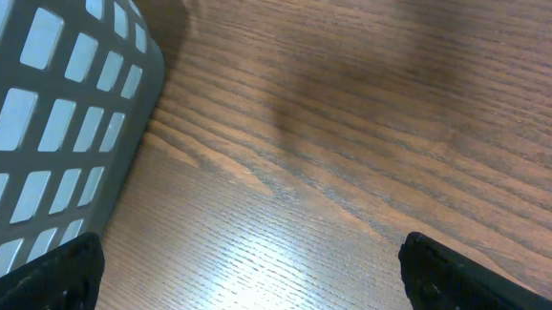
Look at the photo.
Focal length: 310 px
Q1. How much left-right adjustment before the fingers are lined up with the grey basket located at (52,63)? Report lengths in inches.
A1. 3.2 in to the left

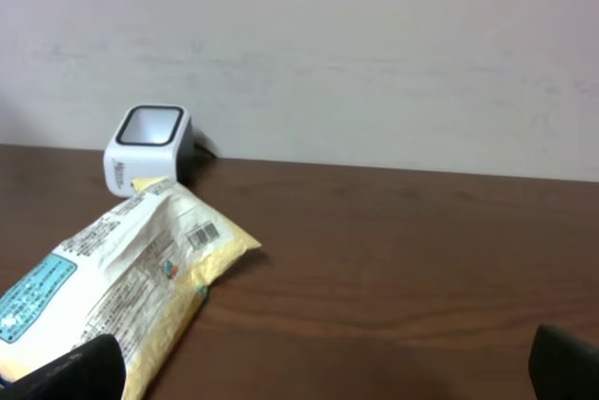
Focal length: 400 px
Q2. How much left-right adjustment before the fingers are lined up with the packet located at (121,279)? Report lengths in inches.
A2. 5.4 in to the left

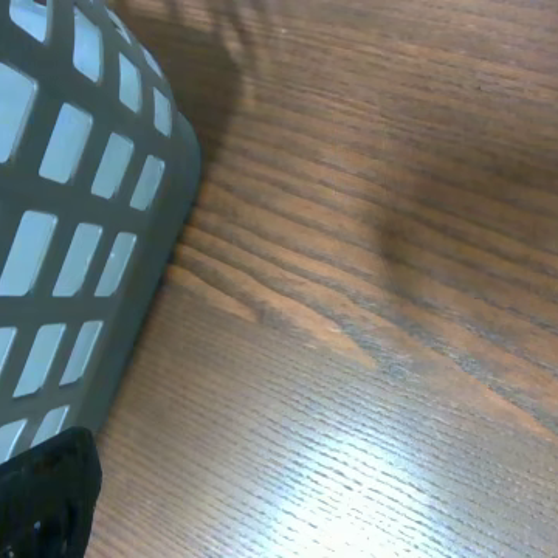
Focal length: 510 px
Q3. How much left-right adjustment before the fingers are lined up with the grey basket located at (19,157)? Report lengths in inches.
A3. 3.0 in to the left

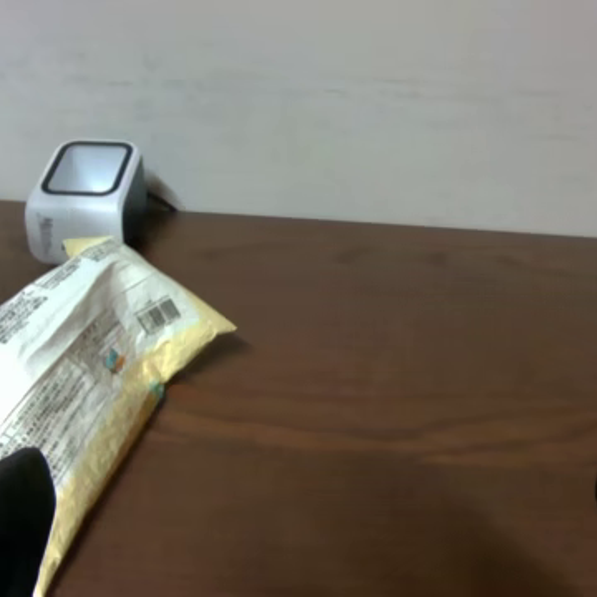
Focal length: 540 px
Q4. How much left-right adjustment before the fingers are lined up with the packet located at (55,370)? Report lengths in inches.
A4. 5.3 in to the left

